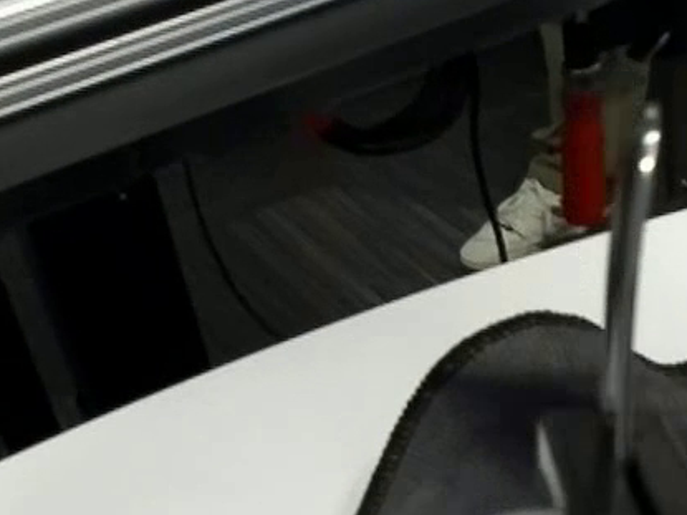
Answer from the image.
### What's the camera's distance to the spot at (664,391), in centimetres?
Depth: 30.7 cm.

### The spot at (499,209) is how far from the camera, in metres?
Looks like 1.987 m.

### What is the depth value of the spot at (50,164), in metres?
Close to 0.414 m.

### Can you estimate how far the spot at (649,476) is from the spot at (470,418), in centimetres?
About 19.3 cm, straight-line.

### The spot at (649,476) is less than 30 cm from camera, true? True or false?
True

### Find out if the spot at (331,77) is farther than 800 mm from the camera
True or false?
False

